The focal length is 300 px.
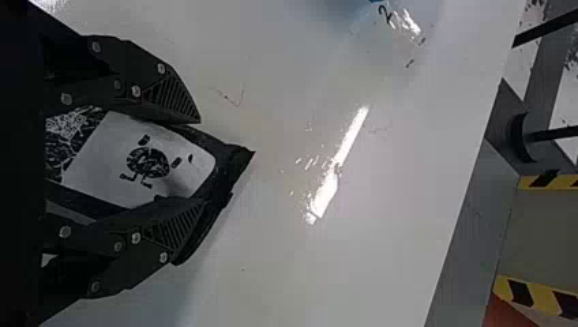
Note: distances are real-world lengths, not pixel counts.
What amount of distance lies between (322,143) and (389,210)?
87 millimetres

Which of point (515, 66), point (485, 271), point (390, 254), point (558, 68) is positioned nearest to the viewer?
point (390, 254)

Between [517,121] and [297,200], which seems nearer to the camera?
[297,200]

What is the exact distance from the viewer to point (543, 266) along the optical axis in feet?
4.676

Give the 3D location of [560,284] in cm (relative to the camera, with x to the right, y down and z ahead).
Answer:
(121.2, 55.4, 133.7)

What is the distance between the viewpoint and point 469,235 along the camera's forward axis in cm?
140.7

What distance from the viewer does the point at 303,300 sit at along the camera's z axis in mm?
220

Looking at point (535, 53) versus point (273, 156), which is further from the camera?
point (535, 53)

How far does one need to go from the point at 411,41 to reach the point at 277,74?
0.154 m

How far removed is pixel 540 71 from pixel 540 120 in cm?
33.5

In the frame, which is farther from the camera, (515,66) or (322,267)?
(515,66)

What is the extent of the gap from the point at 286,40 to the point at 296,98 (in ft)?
0.157

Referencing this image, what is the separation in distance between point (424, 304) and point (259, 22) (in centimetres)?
28.5

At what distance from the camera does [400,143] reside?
0.275 meters

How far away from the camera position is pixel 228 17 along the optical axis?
0.707 feet

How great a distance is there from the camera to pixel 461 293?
1348 millimetres

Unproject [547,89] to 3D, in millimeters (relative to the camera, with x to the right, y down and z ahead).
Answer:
(1630, -469, 1886)

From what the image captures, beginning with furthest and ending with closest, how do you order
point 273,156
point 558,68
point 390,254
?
point 558,68
point 390,254
point 273,156

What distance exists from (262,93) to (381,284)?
0.612 feet

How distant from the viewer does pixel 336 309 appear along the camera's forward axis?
0.757 ft

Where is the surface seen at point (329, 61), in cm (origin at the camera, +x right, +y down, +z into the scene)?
(3.0, -8.5, 25.0)

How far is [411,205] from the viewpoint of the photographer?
27.3 cm

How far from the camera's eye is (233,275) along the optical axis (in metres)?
0.200
